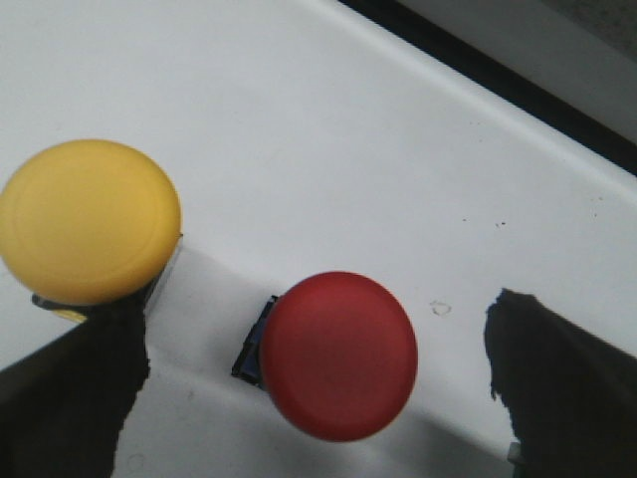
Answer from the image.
What's the distance to pixel <565, 245> from the camera position?
[a] 11.0 centimeters [b] 5.1 centimeters [c] 23.6 centimeters
c

What's the distance to pixel <480, 410> from the camera position?
[a] 19.9 centimeters [b] 83.2 centimeters [c] 40.7 centimeters [d] 9.8 centimeters
a

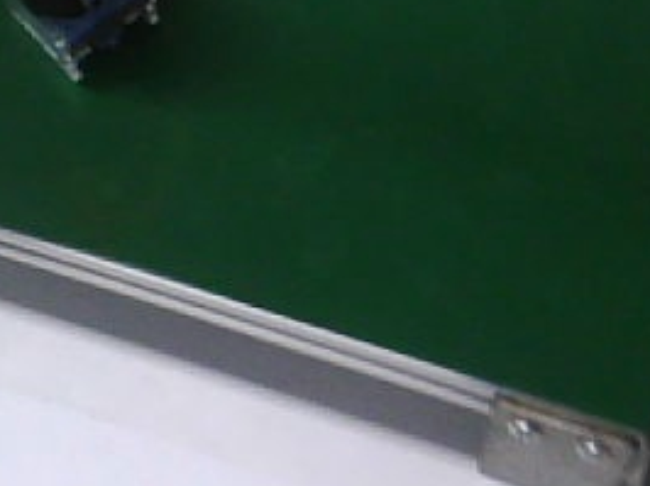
What's the distance to pixel <590, 311> from the camera position?
[a] 17.2 centimeters [b] 28.4 centimeters
b

What's the distance to pixel <587, 13> from the camera position?
[a] 31.5 centimeters [b] 20.5 centimeters [c] 48.4 centimeters
a

